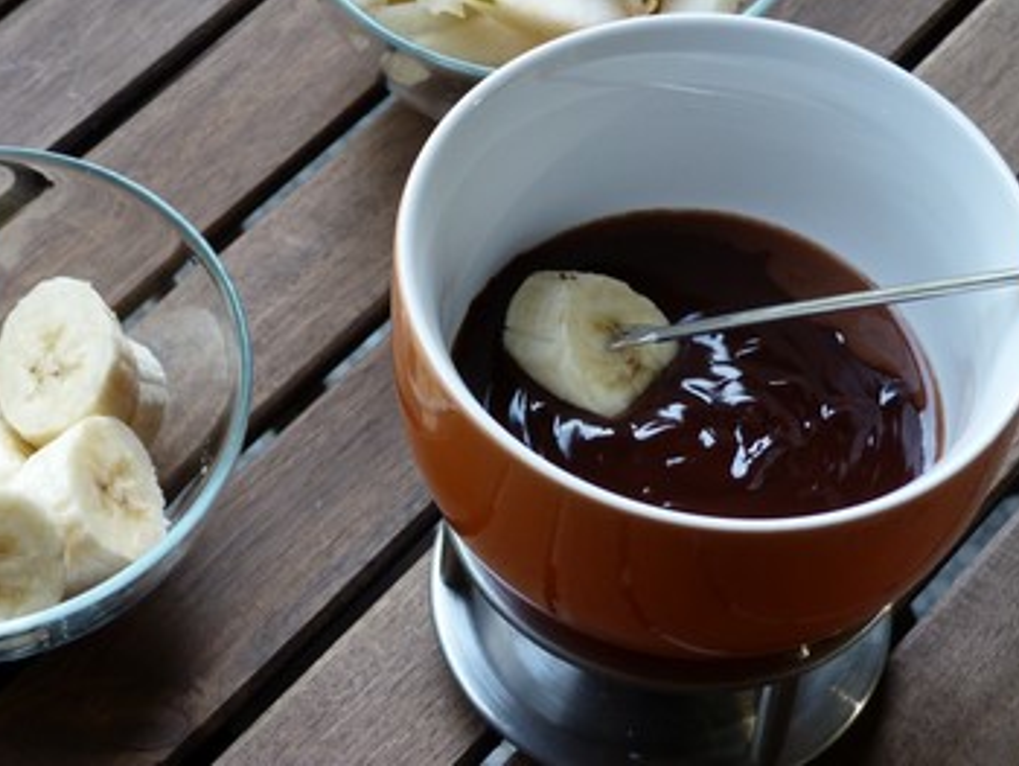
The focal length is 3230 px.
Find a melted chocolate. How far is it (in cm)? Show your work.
Pixel: (723, 380)
Opposite edges: (467, 321), (933, 420)
Size in the image = √((933 - 467)² + (420 - 321)²) = 476 px
True size ≈ 9.3 cm
Distance from the camera = focal length × true size / size in the image = 3230 × 9.3 / 476 = 63.1 cm
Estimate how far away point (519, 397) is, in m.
0.64
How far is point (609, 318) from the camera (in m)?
0.64
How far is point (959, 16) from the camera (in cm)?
80.7
